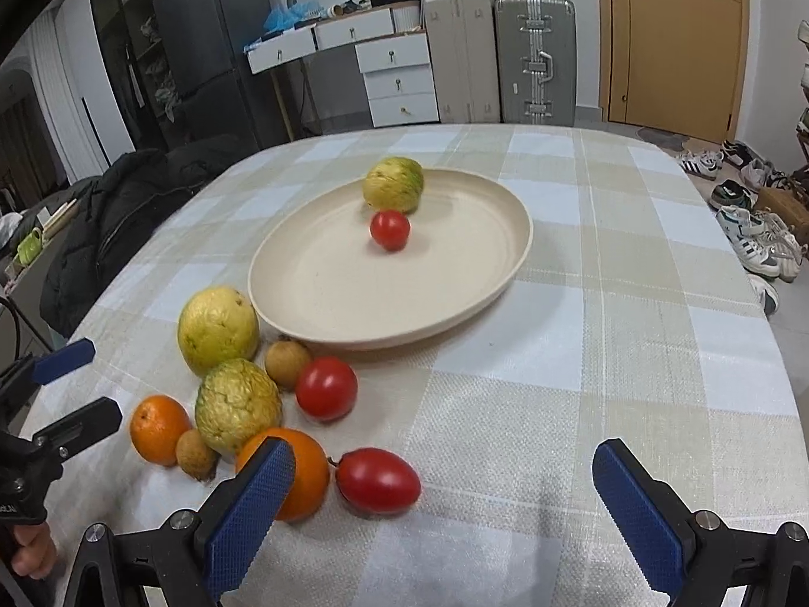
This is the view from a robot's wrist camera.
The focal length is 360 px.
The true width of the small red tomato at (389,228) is 2.8 cm.
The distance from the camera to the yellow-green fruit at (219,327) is 17.1 cm.
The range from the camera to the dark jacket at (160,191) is 59.8 cm.
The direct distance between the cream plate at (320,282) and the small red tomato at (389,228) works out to 6.2 cm.
